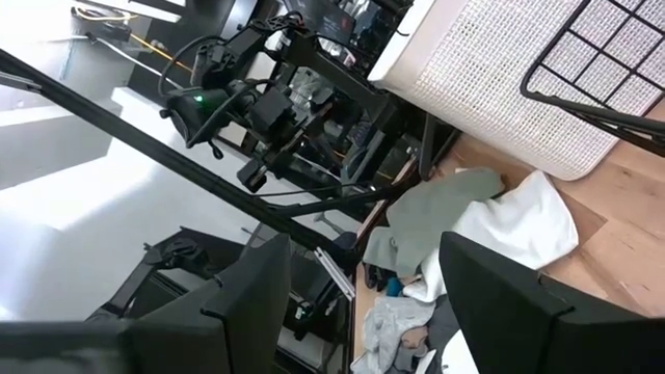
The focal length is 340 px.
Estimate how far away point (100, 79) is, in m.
3.393
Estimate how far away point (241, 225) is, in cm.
366.1
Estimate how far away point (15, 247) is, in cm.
274.9
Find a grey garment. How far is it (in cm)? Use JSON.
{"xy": [423, 214], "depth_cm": 54.0}
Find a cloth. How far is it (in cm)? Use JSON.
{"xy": [521, 223], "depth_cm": 35.9}
